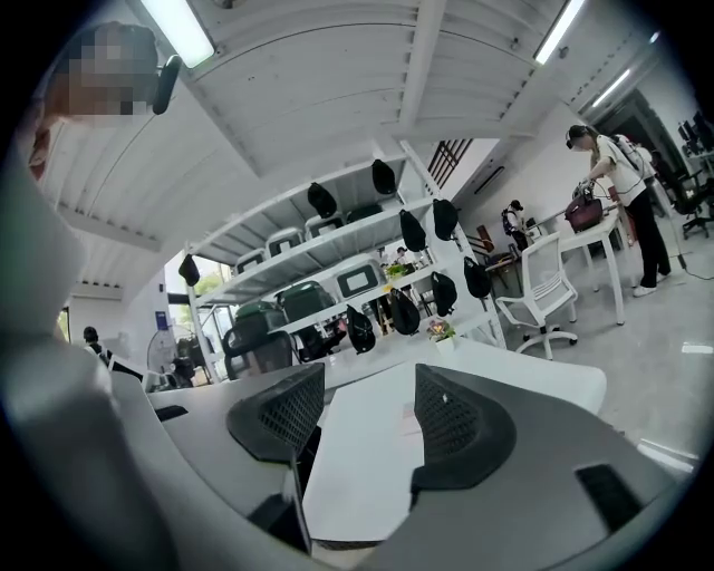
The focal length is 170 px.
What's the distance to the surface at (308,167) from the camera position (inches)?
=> 63.7 in.
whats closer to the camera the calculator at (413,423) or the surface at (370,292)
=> The calculator at (413,423).
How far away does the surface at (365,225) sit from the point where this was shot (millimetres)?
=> 992 mm.
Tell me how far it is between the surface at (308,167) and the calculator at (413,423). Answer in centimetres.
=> 221.3 cm.
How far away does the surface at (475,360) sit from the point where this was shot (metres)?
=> 0.486 m.
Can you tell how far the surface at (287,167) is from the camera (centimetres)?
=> 160.1 cm.
